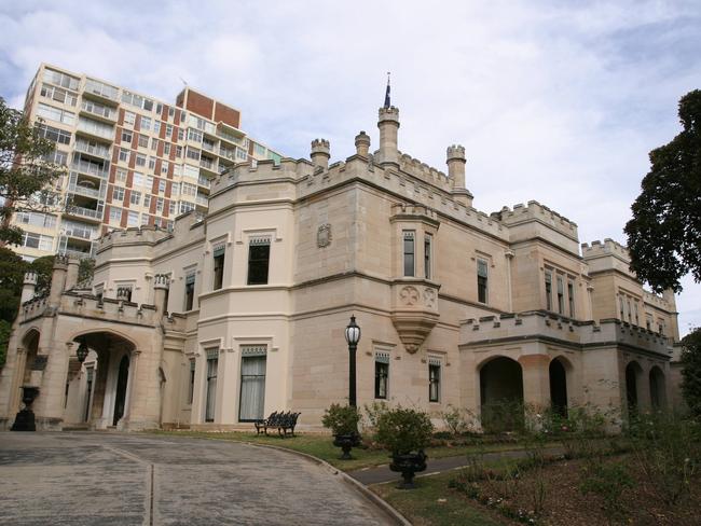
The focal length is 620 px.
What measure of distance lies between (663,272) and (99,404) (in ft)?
84.6

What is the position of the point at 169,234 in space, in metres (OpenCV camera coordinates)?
(-10.05, -1.59, 34.47)

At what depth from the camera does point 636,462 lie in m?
11.9

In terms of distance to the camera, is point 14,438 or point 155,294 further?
point 155,294

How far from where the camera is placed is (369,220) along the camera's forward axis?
961 inches

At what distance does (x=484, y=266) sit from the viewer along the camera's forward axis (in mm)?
29766

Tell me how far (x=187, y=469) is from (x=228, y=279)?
14.7m

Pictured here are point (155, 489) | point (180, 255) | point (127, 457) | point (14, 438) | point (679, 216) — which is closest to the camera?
point (155, 489)

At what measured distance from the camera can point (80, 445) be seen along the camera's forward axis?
15648 millimetres

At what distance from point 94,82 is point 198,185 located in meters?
16.2

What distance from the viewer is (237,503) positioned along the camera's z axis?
29.9ft

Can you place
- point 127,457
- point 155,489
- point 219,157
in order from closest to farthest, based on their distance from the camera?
1. point 155,489
2. point 127,457
3. point 219,157

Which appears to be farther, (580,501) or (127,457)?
(127,457)

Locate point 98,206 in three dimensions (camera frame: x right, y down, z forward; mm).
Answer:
(-27053, -6083, 66562)

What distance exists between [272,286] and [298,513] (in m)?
17.0

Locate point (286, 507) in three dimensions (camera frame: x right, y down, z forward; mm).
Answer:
(-952, 3625, 9195)

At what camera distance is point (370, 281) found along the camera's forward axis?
77.8 feet

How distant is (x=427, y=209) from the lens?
25.9 meters

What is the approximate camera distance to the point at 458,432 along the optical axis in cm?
2259

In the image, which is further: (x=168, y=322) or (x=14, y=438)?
(x=168, y=322)

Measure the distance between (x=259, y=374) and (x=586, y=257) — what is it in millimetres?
22904

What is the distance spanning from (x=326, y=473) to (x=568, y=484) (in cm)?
488

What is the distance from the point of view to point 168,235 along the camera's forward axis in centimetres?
3416
